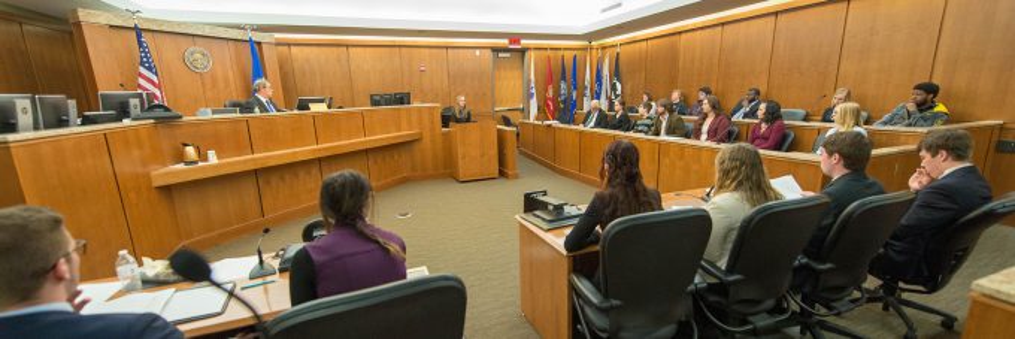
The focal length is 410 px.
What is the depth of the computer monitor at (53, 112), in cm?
280.7
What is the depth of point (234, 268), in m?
1.863
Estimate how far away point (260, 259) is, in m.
1.794
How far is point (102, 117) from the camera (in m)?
3.080
